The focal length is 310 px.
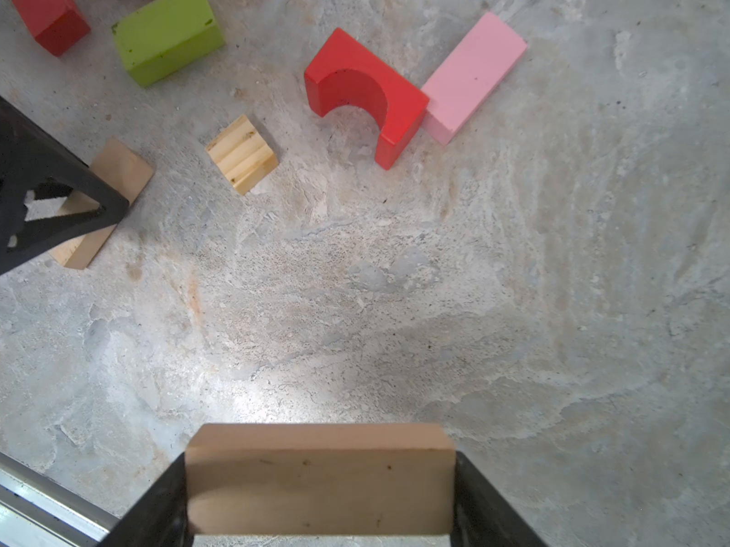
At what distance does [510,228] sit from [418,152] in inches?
2.67

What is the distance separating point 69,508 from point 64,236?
161 millimetres

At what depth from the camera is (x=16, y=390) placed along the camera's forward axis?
164mm

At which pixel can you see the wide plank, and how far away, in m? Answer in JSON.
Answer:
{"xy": [321, 477], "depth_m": 0.080}

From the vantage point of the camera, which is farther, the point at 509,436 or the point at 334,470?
the point at 509,436

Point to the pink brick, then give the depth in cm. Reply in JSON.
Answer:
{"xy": [473, 75], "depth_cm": 18.4}

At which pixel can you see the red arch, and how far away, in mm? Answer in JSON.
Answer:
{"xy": [366, 95], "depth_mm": 180}

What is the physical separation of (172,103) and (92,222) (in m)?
0.09

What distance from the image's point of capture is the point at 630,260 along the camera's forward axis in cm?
19.8

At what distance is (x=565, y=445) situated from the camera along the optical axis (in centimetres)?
18.7

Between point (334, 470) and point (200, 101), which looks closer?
point (334, 470)

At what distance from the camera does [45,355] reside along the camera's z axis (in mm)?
167

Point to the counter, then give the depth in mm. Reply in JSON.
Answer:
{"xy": [372, 308], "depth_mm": 185}

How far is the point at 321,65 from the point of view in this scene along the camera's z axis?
163 mm

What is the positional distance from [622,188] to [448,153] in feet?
0.32

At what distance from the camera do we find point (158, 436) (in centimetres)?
16.9

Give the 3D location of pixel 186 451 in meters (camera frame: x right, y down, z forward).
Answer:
(-0.051, 0.047, 0.077)

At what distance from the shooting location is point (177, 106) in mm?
187

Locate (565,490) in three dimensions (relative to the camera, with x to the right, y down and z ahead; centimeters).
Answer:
(11.2, 11.6, 18.5)

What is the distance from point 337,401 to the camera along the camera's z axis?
0.18 meters

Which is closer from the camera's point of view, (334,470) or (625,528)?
(334,470)
